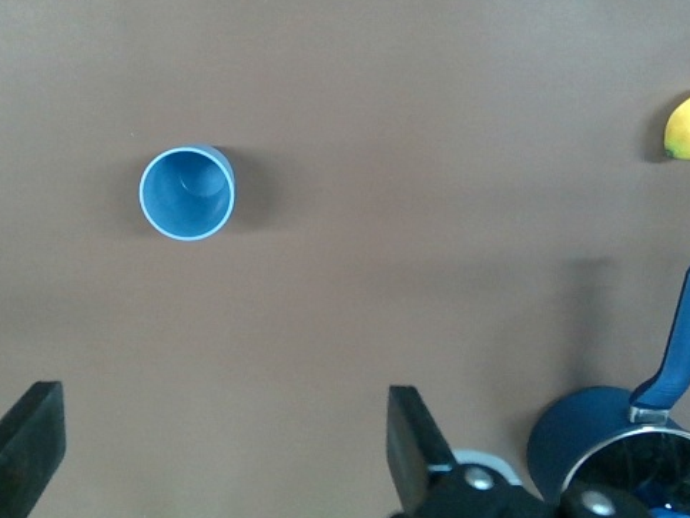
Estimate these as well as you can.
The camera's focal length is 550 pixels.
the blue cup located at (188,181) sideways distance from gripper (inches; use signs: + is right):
-2.5
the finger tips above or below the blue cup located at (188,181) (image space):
below
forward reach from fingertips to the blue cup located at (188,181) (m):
0.396
